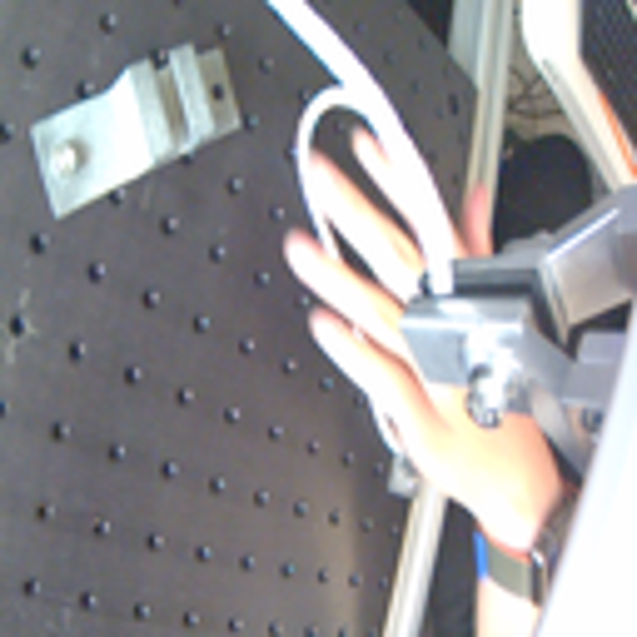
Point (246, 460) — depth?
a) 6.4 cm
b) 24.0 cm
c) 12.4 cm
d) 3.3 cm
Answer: b
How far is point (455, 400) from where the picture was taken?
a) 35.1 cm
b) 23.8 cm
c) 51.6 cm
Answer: b
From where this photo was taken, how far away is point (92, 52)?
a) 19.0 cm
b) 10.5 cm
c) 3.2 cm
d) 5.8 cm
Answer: a
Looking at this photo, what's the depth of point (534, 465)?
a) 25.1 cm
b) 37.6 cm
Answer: a
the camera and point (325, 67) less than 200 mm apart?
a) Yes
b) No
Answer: b
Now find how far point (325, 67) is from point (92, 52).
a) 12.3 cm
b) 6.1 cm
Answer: a
